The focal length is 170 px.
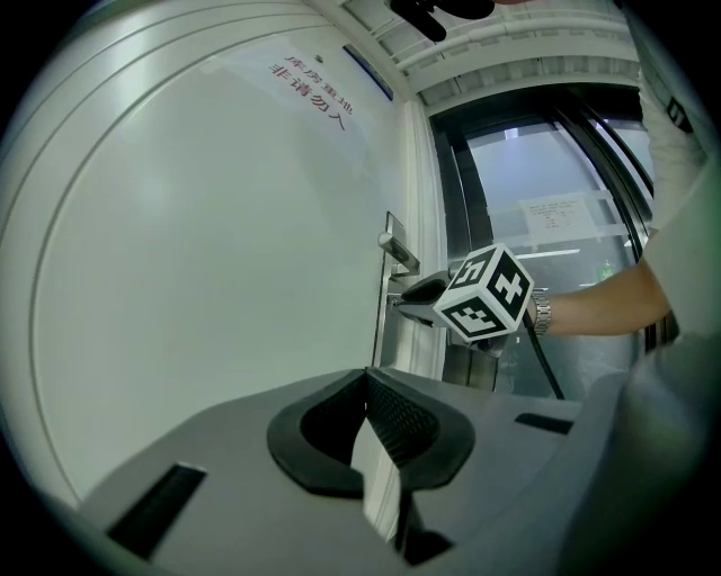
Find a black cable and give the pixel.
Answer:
(542,360)

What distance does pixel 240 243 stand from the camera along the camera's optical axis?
0.143 meters

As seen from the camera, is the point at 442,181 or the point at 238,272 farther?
the point at 442,181

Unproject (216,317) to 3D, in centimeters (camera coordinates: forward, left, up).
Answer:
(12.4, 13.0, -2.8)

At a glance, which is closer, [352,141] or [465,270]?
[465,270]

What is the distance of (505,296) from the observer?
0.419ft

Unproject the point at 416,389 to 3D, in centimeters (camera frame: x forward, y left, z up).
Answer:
(7.6, -2.8, -5.3)

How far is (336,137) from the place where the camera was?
244 millimetres

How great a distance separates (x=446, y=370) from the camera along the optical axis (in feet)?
1.726

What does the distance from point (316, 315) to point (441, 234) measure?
449 mm

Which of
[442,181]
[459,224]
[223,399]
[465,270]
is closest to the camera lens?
[223,399]

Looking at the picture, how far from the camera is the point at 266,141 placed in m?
0.155

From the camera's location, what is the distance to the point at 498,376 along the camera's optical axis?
50.0 cm

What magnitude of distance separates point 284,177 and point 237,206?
0.073 meters

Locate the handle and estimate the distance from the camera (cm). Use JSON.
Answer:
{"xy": [394, 244], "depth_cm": 22.9}

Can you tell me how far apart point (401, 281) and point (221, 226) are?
0.310 metres

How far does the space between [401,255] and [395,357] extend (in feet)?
0.676

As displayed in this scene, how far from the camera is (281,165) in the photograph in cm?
17.3

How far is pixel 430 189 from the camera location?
1.555 ft
